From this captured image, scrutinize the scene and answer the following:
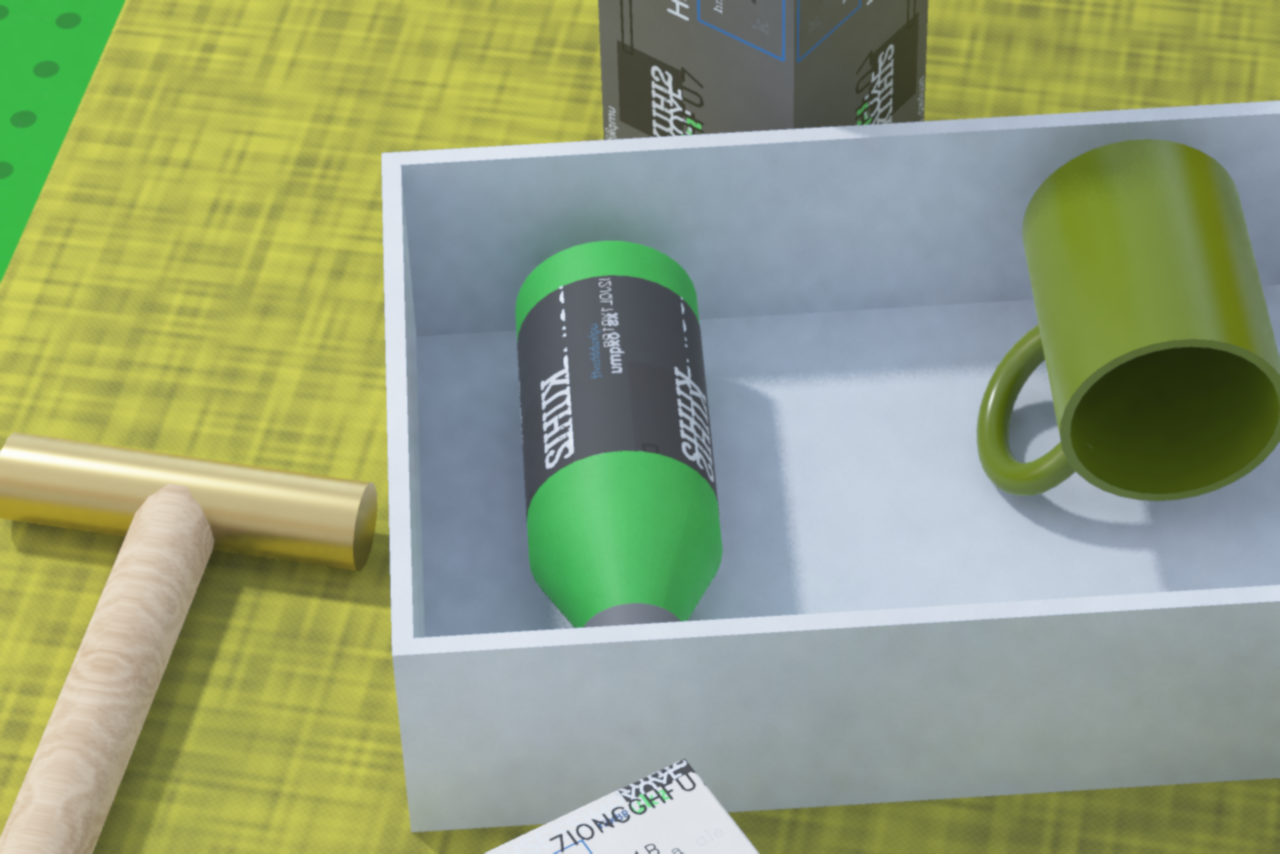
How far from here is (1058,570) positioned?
3.770 feet

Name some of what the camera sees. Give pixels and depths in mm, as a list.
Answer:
- mug [1124, 295]: 1113 mm

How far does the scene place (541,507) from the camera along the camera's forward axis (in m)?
1.11

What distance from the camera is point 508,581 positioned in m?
1.15

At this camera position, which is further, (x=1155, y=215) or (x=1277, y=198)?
(x=1277, y=198)

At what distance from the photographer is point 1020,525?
1.16 meters

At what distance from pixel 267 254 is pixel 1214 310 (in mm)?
320

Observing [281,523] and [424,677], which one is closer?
[424,677]

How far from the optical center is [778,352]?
1.22 metres

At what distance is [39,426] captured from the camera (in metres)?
1.21

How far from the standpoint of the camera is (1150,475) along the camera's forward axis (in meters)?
1.15

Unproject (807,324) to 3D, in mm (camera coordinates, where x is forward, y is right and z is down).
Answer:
(1224, 52, -32)

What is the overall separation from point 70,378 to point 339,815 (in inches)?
7.81

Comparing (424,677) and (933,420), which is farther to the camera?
(933,420)

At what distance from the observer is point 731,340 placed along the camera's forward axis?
122.0 cm

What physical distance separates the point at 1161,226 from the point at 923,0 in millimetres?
135

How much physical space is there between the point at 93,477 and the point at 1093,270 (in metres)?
0.30

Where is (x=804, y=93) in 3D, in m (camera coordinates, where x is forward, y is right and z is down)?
(1.184, 0.050, -0.101)
